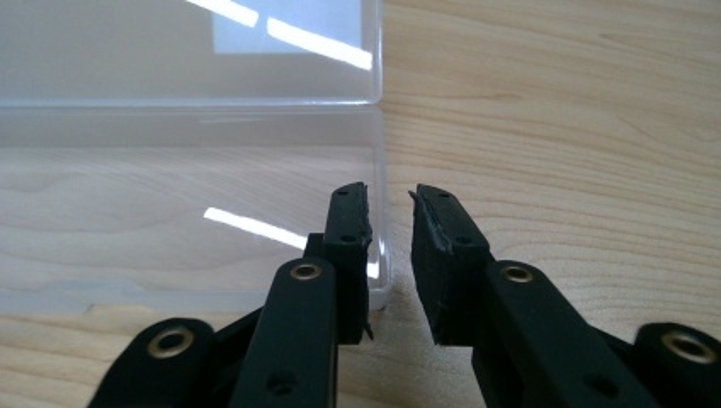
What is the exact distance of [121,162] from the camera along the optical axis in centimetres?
14.8

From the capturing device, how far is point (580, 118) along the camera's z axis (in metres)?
0.165

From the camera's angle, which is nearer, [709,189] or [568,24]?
[709,189]

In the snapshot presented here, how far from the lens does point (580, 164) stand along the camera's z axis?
151 millimetres

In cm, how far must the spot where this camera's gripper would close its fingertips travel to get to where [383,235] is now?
0.7

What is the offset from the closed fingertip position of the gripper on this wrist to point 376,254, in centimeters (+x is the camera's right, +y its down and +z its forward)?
(-0.4, 0.9, 0.1)

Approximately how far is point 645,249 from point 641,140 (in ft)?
0.179

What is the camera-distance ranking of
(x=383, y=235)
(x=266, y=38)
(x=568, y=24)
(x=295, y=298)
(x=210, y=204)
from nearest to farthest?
(x=295, y=298)
(x=383, y=235)
(x=210, y=204)
(x=266, y=38)
(x=568, y=24)

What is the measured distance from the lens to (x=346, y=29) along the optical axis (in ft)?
0.528

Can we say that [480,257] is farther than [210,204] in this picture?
No

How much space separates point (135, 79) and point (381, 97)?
11.1 centimetres

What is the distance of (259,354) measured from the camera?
5.2cm

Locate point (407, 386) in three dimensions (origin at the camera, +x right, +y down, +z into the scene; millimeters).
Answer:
(14, 54, 108)

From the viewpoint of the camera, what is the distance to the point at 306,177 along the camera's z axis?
0.145 metres

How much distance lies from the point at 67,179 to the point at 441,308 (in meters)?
0.151

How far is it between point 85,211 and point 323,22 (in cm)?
12.1

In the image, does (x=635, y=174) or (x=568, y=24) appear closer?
(x=635, y=174)

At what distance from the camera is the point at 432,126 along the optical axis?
0.527ft

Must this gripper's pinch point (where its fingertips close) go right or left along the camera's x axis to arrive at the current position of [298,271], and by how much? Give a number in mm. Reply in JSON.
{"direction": "left", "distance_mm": 21}

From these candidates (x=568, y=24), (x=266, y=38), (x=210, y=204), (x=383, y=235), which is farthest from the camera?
(x=568, y=24)

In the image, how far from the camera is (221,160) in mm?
149

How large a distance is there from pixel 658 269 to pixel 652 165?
0.048 m

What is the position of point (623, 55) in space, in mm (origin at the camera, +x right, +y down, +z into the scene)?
(135, -76, 187)

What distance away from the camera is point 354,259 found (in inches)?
2.98

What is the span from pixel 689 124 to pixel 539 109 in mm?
65

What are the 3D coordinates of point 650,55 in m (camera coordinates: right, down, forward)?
(0.149, -0.076, 0.187)

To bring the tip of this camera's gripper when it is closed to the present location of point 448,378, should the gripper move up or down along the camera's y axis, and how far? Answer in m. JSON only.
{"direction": "down", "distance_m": 0.045}
